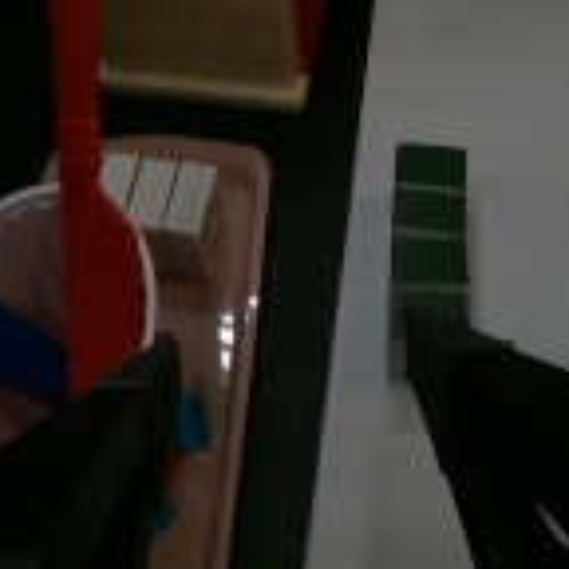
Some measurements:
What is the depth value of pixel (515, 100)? 388mm or so.
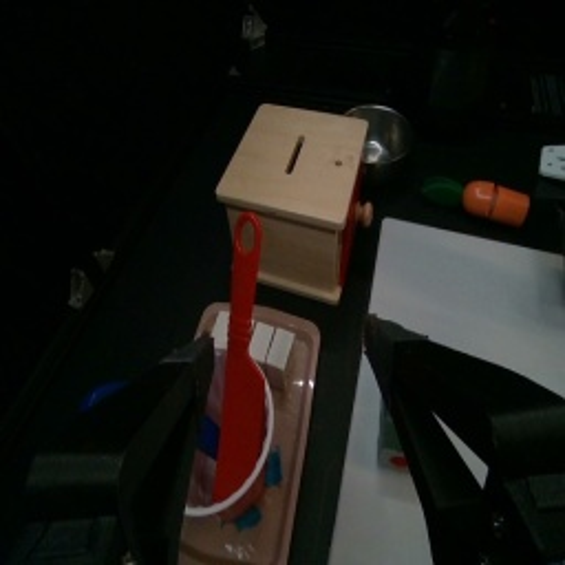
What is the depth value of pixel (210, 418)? 304mm or so.
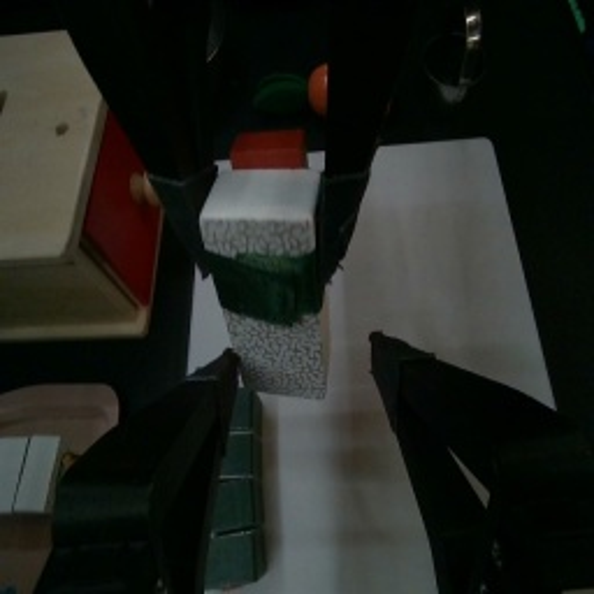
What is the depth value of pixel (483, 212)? 318mm or so.
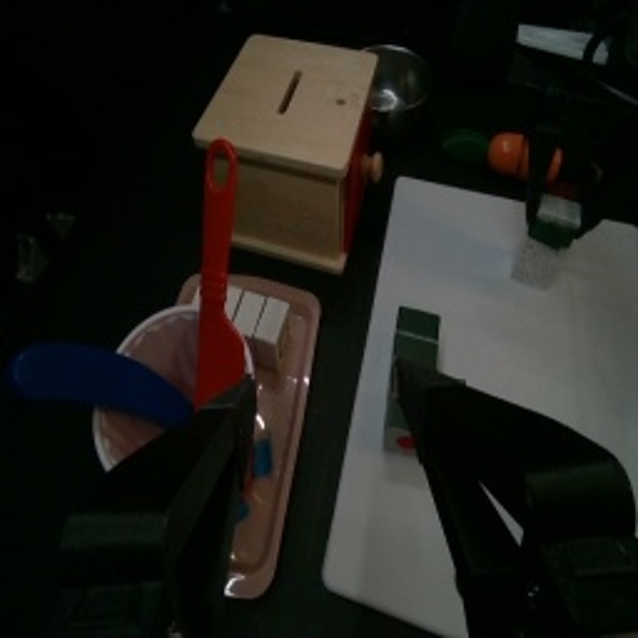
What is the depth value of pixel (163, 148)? 525mm or so.
